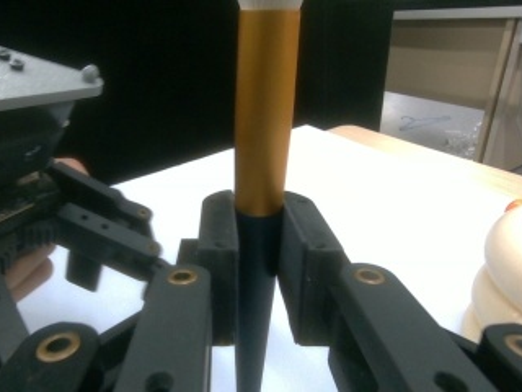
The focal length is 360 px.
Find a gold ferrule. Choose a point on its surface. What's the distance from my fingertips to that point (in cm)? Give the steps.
Where the fingertips would meet: pixel (249, 217), depth: about 11.2 cm
Gold ferrule: pixel (268, 28), depth: about 7.6 cm
Forward = object depth - fingertip depth = 7.6 - 11.2 = -3.6 cm
Right of the fingertips: about 0.1 cm
Down from the fingertips: about -4.2 cm
Straight-line distance = sqrt(forward^2 + right^2 + down^2) = sqrt((-3.6)^2 + 0.1^2 + (-4.2)^2) = 5.5 cm
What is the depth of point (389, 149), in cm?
54.2
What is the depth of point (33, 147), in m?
0.149
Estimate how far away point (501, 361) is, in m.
0.053
